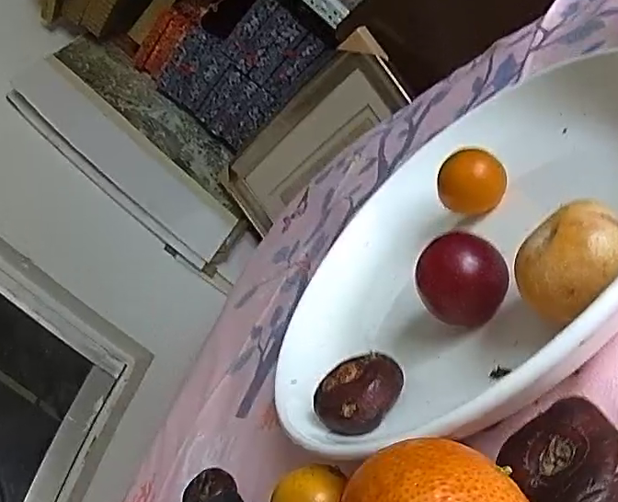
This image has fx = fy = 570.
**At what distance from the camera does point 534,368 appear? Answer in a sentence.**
The estimated depth of point 534,368 from the camera is 14.4 cm.

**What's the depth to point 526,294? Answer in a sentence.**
In this image, the depth of point 526,294 is roughly 17.9 cm.

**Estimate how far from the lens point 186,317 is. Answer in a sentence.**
From where the picture was taken, point 186,317 is about 153.9 cm away.

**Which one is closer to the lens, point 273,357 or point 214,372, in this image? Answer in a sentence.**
Weighing point 273,357 against point 214,372 for camera distance, the nearer is point 273,357.

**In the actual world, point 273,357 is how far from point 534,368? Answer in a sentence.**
Point 273,357 and point 534,368 sit about 31.6 cm from each other.

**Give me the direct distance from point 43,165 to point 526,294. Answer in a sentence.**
The distance from point 43,165 to point 526,294 is 154.4 cm.

